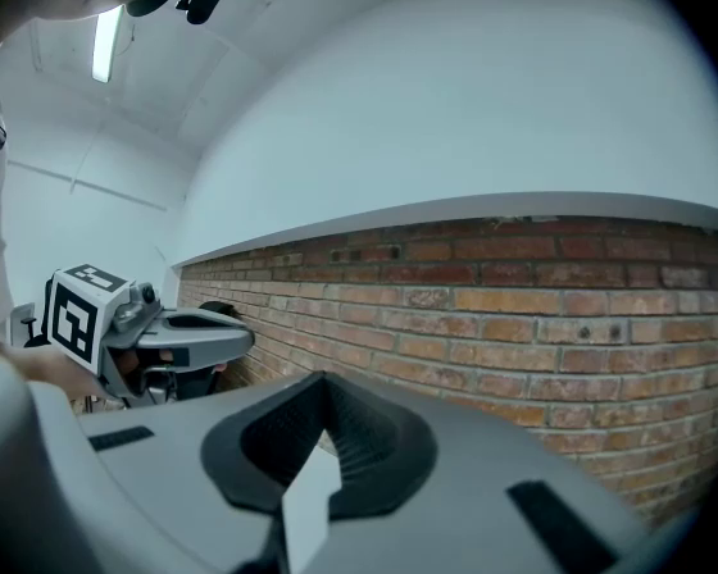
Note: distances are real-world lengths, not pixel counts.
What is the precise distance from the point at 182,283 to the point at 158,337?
2263mm

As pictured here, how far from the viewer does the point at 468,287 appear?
15.82 inches

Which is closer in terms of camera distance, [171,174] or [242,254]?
[242,254]

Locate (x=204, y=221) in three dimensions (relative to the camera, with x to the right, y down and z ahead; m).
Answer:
(-1.006, -0.434, 1.002)

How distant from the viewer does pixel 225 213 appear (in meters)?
0.806

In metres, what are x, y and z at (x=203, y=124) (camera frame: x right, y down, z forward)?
(-1.807, -1.952, 1.441)

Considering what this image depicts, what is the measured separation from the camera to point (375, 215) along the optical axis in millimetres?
414

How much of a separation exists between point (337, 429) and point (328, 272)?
1.722 feet

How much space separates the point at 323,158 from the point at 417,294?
1.460 ft

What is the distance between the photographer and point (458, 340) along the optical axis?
0.397 metres

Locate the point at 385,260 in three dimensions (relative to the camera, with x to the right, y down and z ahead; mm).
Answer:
(70, -69, 508)

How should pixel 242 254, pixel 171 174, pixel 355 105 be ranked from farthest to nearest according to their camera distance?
pixel 171 174 → pixel 242 254 → pixel 355 105

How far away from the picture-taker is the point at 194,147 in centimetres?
172.1

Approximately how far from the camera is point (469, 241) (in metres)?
0.410

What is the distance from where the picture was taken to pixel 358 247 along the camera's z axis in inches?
21.86

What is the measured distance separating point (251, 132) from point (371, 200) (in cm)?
106.2

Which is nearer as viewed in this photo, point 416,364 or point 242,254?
point 416,364

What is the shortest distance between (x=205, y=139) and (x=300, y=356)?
2.983m

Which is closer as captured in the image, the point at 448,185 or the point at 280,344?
the point at 448,185

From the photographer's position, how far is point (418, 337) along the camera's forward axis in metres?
0.441

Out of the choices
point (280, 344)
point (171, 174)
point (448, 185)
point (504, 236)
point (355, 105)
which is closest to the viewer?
point (448, 185)

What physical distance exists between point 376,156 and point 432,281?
313mm

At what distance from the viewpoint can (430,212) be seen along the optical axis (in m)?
0.372
